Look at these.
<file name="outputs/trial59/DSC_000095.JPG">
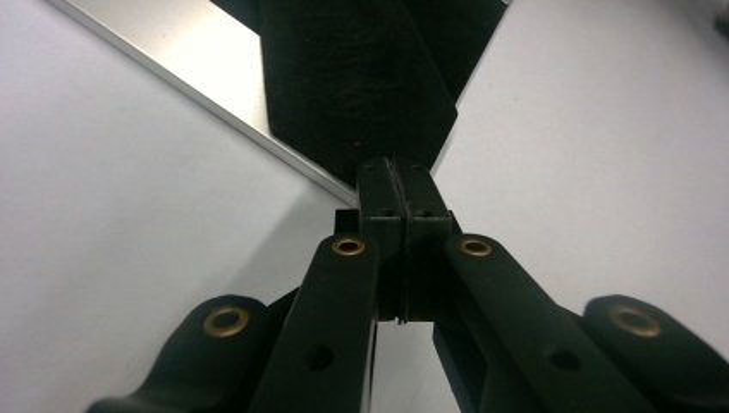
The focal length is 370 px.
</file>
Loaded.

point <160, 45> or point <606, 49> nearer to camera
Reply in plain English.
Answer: Of point <160, 45> and point <606, 49>, the camera is closer to point <160, 45>.
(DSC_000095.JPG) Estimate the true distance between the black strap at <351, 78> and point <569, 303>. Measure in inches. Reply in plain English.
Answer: The actual distance between the black strap at <351, 78> and point <569, 303> is close to 4.2 inches.
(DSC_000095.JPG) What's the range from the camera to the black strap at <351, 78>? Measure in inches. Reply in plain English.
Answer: The black strap at <351, 78> sits 4.7 inches from the camera.
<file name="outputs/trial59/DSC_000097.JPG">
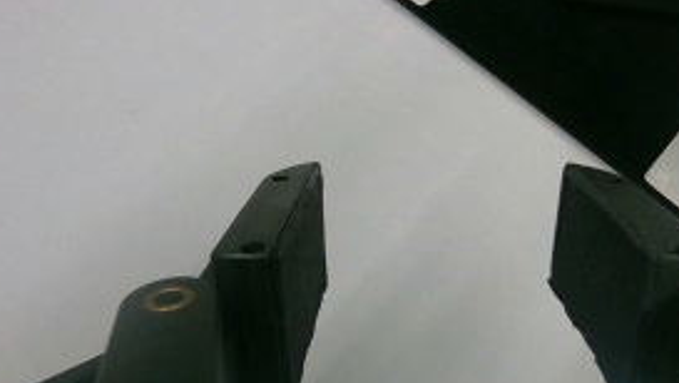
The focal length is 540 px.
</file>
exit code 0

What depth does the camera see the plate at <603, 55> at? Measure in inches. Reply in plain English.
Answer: As far as I can tell, the plate at <603, 55> is 7.9 inches from the camera.
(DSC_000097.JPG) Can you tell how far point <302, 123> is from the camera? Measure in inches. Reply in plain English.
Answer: Point <302, 123> sits 7.4 inches from the camera.
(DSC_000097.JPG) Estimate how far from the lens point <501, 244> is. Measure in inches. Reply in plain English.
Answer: Seen from the camera, point <501, 244> lies at a depth of 6.6 inches.
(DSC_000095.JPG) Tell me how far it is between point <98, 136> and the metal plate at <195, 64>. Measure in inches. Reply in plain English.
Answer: The metal plate at <195, 64> lies at a distance from point <98, 136> of about 1.4 inches.
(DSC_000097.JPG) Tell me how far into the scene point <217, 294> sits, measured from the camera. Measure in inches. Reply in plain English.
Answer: The distance from the camera to point <217, 294> is 3.1 inches.
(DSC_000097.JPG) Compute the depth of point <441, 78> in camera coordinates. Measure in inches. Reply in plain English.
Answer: The distance from the camera to point <441, 78> is 7.8 inches.
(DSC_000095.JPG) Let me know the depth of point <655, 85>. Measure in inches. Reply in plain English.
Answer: The picture puts point <655, 85> at a depth of 8.2 inches.
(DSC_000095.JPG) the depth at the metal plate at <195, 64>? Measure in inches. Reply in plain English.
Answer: The distance from the camera to the metal plate at <195, 64> is 4.4 inches.
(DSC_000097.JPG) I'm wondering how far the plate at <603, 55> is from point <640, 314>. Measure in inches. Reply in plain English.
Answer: Going straight from point <640, 314> to the plate at <603, 55> covers 6.1 inches.
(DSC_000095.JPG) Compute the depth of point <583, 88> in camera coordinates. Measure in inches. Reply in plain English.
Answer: Along the camera's viewing axis, point <583, 88> is 7.1 inches out.
